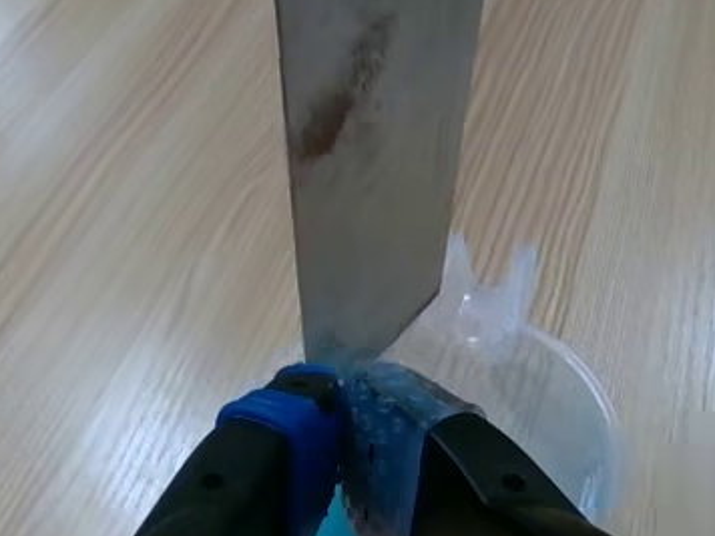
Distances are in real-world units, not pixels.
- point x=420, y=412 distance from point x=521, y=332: 113 mm.
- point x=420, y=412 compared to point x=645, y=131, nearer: Point x=420, y=412.
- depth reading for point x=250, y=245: 371 mm.
